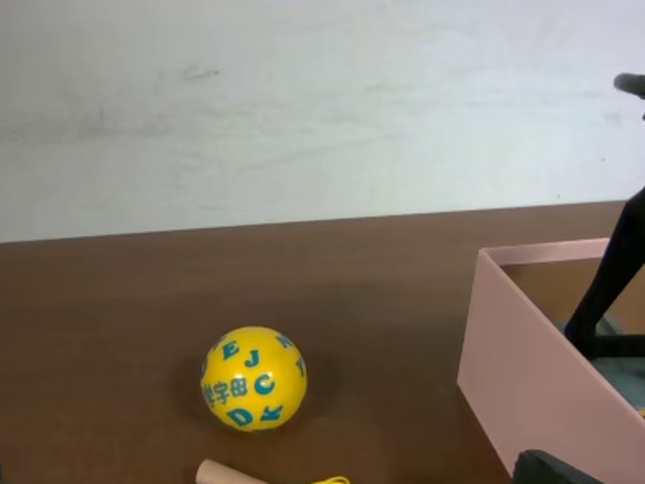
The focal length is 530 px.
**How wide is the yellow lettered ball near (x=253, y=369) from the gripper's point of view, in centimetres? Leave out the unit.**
6.4

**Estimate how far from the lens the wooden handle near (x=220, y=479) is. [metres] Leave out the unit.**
0.287

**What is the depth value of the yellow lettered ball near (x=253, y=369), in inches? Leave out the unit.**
12.6

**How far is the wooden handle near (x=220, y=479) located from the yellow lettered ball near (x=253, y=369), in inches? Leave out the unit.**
2.6

